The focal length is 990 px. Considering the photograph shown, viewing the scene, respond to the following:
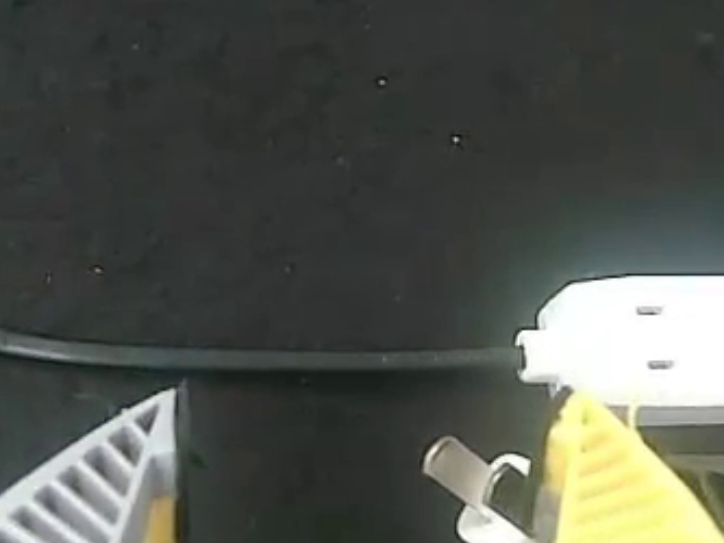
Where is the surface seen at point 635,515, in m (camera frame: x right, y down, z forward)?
(0.027, 0.024, 0.100)

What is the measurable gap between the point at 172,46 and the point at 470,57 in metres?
0.076

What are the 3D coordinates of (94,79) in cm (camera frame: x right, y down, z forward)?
(-6.2, -4.5, 22.7)

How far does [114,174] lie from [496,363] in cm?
9.5

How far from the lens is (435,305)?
0.224m

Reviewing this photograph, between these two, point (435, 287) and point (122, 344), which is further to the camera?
point (435, 287)

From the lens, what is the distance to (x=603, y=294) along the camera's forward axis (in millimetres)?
216

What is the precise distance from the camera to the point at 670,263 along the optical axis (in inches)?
9.59

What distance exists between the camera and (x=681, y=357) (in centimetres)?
21.1

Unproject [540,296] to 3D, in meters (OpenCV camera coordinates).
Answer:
(0.041, 0.006, 0.232)

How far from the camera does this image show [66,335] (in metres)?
0.201

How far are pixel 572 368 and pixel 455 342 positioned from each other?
2.6 centimetres

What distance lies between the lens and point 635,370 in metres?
0.208

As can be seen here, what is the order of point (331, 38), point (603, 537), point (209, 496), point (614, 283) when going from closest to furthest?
point (603, 537), point (209, 496), point (614, 283), point (331, 38)

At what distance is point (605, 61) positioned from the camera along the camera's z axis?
0.265 m

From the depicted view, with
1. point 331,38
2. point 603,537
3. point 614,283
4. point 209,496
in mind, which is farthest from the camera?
point 331,38

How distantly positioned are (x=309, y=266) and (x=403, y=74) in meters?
0.059

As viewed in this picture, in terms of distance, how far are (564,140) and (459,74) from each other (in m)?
0.031

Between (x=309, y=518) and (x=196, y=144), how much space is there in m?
0.088

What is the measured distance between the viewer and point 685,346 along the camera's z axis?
0.212 m

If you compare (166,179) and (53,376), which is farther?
(166,179)

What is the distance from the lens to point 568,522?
0.337 ft
